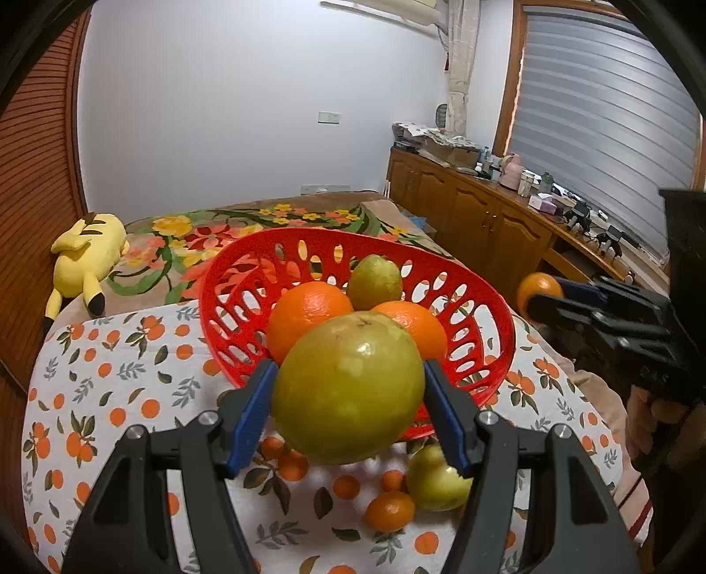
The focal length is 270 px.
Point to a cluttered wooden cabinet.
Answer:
[486, 212]

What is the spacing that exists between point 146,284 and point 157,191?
1314mm

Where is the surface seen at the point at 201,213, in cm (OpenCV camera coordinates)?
(-71.9, -38.2, 112.4)

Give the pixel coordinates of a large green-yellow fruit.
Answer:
[349,384]

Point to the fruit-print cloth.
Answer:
(110, 398)

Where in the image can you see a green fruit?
[374, 283]

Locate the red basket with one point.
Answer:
(238, 283)

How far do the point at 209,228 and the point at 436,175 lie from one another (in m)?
1.476

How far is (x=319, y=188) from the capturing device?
210.7 cm

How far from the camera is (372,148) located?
6.734ft

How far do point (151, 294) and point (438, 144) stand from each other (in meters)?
1.783

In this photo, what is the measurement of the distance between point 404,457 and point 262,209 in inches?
49.70

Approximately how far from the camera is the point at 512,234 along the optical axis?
126.0 centimetres

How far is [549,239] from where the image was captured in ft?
3.466

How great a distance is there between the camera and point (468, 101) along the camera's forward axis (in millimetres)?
1635

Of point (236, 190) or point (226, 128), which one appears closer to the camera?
point (226, 128)

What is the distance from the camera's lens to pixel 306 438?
8.7 cm

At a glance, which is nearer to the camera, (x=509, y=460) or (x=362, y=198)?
(x=509, y=460)

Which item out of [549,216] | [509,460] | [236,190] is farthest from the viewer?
[236,190]

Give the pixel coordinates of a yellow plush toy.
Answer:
[84, 261]

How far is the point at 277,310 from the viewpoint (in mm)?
222

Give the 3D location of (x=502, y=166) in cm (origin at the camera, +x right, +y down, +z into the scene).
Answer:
(99.9, -83.3, 143.9)

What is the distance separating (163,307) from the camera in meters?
0.288
